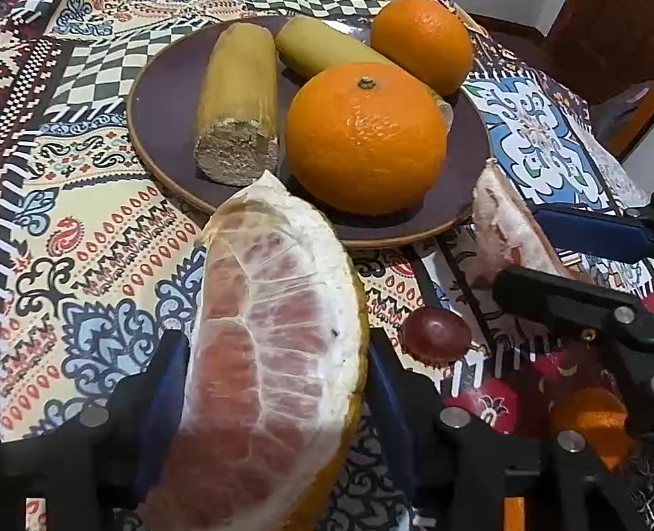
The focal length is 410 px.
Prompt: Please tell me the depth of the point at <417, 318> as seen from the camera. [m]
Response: The point at <417, 318> sits about 0.149 metres away.

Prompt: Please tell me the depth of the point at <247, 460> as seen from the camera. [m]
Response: The point at <247, 460> sits about 0.091 metres away.

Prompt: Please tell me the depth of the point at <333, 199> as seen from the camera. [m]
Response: The point at <333, 199> sits about 0.156 metres away.

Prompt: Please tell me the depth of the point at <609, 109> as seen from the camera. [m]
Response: The point at <609, 109> sits about 1.341 metres away.

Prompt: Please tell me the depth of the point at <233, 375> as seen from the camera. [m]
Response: The point at <233, 375> sits about 0.103 metres away.

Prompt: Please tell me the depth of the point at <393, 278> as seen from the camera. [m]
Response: The point at <393, 278> sits about 0.168 metres away.

